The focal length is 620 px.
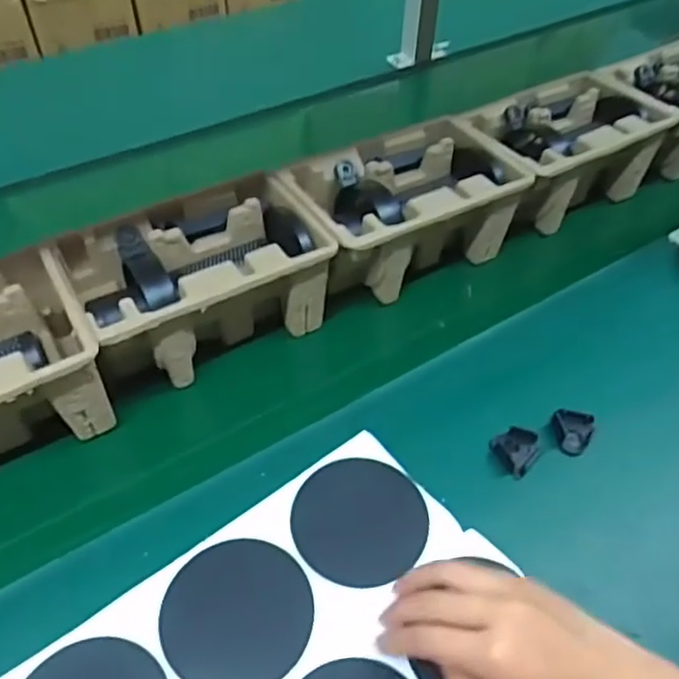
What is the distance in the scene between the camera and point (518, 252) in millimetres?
757

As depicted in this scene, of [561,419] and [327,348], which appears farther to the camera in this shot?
[327,348]

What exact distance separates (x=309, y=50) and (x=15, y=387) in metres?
0.821

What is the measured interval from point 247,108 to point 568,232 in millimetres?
590

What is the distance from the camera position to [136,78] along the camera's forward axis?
1046 mm

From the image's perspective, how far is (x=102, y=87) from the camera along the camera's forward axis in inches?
40.51

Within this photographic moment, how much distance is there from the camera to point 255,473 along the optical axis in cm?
51.0

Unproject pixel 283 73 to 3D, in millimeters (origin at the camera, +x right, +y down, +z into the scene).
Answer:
(-96, -451, 1054)

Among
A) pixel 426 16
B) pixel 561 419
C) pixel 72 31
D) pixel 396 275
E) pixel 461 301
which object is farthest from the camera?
pixel 72 31

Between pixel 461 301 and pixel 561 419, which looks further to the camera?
pixel 461 301

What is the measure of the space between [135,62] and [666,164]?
0.836 meters

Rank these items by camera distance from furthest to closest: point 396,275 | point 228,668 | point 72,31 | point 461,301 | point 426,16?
point 72,31 → point 426,16 → point 461,301 → point 396,275 → point 228,668

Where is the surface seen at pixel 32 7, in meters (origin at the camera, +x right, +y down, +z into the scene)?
(-0.765, -0.828, 1.552)

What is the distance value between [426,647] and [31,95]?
1011 millimetres

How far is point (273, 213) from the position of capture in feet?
1.965

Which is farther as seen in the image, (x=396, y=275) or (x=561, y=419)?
(x=396, y=275)

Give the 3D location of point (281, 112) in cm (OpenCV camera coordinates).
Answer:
(-10.1, -39.5, 108.3)

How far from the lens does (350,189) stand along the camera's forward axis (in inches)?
24.91

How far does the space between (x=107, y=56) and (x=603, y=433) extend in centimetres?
95.8

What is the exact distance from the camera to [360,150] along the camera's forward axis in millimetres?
661

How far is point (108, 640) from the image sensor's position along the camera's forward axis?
378 mm

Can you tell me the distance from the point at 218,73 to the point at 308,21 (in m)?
0.175

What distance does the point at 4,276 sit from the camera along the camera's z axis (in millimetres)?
528
